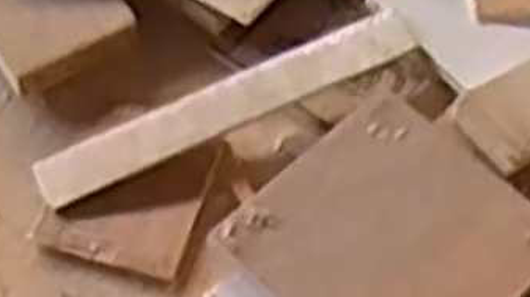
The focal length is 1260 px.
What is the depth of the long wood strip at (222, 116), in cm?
52.7
